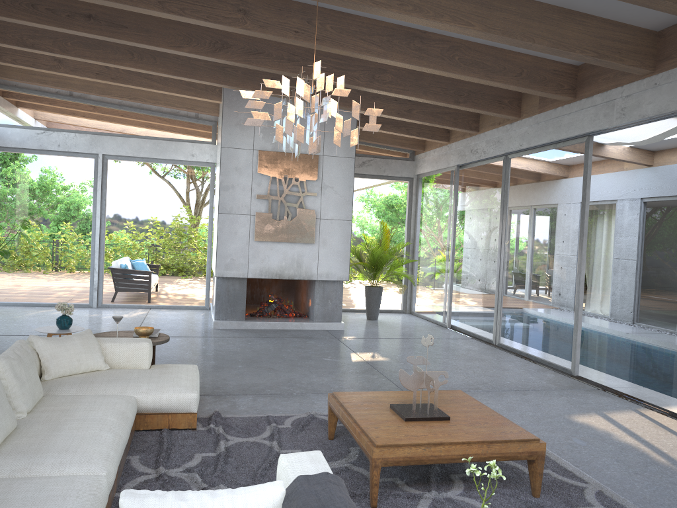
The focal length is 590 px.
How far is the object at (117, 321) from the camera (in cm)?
521.1
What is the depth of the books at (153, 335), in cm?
560.9
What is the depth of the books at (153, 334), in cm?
560.8
